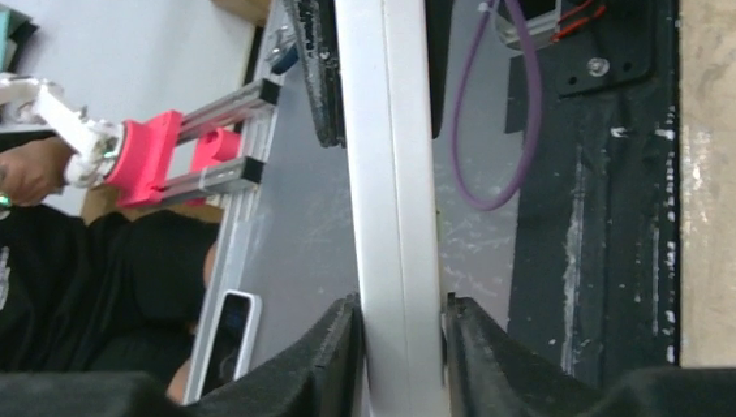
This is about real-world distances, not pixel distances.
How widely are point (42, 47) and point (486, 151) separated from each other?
2236mm

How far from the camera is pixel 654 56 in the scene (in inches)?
13.69

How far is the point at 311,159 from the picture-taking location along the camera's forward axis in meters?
0.634

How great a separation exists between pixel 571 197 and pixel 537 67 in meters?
0.106

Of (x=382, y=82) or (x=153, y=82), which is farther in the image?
(x=153, y=82)

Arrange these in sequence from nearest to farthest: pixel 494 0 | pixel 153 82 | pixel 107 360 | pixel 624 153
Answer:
pixel 624 153, pixel 494 0, pixel 107 360, pixel 153 82

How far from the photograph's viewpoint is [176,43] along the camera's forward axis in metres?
2.442

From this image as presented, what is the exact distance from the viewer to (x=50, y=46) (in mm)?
2185

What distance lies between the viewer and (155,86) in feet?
7.836

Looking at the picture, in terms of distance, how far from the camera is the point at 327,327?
0.110 metres

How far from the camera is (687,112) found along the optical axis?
32.8 centimetres

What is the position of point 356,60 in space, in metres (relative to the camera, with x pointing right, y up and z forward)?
(-0.002, 0.032, 0.122)

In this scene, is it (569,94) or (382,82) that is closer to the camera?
(382,82)

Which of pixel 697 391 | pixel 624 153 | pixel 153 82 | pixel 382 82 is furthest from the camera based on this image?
pixel 153 82

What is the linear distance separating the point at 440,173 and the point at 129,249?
699mm

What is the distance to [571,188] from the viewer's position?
0.372 metres

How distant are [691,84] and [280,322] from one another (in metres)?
0.441

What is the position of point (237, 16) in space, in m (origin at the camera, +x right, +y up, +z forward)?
(-0.586, 0.873, 2.578)

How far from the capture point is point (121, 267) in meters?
0.979

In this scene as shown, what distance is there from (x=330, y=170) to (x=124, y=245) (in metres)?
0.556

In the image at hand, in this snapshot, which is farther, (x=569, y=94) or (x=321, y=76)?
(x=569, y=94)

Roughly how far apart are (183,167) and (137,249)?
0.181m

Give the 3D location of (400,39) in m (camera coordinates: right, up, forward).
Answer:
(0.007, 0.036, 0.120)
